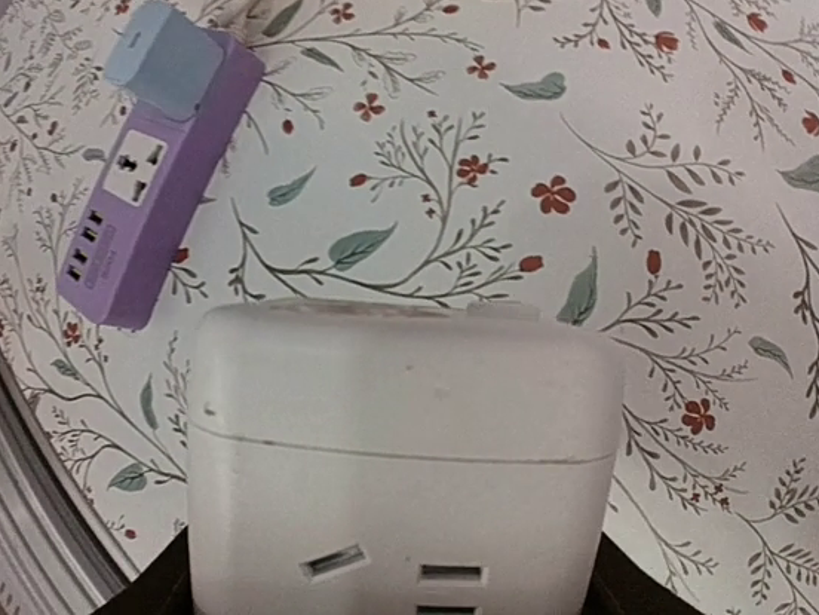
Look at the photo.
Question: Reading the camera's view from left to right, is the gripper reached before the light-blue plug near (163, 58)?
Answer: no

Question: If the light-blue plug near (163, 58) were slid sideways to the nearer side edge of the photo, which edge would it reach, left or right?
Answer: left

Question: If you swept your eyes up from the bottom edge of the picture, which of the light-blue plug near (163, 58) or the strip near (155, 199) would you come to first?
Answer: the strip

